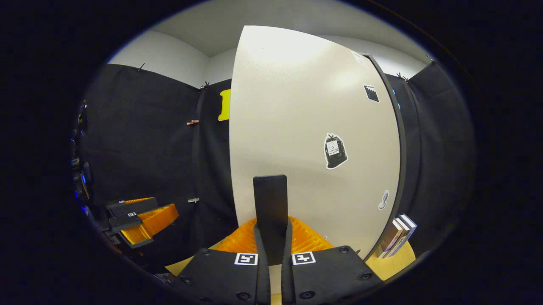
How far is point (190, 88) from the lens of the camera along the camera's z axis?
2.750ft

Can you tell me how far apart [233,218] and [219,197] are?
224mm

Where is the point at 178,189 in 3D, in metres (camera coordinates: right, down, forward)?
(-0.758, 0.307, 0.884)

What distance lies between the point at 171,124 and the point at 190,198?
2.208 ft

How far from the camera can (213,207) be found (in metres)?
0.928

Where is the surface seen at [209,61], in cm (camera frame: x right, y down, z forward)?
(-66.6, -114.3, 100.4)

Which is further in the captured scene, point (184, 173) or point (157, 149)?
point (184, 173)

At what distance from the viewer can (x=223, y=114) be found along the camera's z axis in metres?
0.847

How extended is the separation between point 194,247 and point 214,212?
629 millimetres

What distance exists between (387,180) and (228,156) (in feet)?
2.954

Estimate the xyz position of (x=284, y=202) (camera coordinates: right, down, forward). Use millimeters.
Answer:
(11, 47, 116)

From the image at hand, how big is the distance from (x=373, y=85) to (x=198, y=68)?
1533mm

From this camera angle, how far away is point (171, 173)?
824 mm

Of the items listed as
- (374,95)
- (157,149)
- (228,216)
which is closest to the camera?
(374,95)

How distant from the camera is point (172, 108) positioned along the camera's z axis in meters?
0.744

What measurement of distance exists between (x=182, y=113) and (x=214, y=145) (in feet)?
1.356

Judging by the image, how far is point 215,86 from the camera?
2.780 ft

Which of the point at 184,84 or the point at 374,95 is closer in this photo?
the point at 374,95

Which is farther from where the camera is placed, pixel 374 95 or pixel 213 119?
pixel 213 119

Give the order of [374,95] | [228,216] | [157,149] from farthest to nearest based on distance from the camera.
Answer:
1. [228,216]
2. [157,149]
3. [374,95]

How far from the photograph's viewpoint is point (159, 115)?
648mm

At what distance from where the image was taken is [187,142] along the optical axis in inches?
35.09

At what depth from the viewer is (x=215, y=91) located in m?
0.851
